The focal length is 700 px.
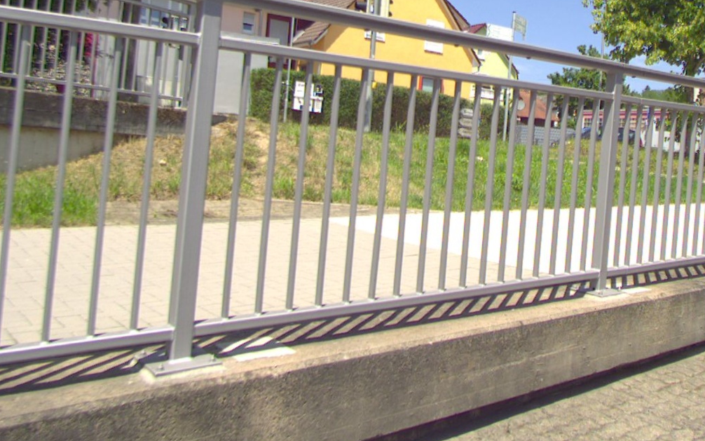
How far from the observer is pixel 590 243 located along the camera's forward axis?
573 cm

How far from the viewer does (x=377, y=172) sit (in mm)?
8982

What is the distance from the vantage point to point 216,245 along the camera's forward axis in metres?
5.22

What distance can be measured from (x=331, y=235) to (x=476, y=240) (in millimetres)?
1211

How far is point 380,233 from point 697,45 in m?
13.7

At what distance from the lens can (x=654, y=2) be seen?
17911 mm

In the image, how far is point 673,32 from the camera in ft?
53.9

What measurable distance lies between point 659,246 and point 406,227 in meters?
2.21

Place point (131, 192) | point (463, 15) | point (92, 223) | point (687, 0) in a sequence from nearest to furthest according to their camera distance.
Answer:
point (92, 223), point (131, 192), point (687, 0), point (463, 15)

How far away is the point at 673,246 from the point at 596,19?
13543 millimetres

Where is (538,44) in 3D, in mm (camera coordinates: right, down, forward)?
(936, -848, 3350)

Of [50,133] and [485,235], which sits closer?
[485,235]

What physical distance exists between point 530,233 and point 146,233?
10.8 ft

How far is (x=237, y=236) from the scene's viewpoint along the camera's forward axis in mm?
5665

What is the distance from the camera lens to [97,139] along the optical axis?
774cm

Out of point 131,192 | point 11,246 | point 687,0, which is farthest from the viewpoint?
point 687,0

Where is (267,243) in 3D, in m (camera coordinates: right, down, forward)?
(-0.63, 0.16, 5.40)

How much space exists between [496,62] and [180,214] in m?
56.0

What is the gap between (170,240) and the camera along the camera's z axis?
5.27 m

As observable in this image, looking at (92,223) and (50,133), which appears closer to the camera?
(92,223)

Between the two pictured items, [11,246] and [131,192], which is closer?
[11,246]

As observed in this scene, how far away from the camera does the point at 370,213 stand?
7.42 metres

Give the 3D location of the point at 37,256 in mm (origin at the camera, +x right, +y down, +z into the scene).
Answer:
(-1909, 195, 4563)
